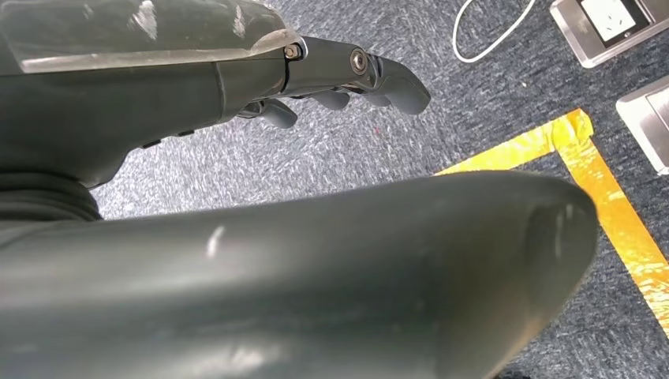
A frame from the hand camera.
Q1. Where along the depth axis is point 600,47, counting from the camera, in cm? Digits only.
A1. 55.1

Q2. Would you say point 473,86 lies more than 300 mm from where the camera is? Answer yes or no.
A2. yes

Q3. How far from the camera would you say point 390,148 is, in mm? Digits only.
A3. 762

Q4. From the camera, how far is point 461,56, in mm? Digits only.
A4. 676

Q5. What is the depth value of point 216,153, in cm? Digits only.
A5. 106.5

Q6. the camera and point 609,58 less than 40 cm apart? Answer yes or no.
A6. no

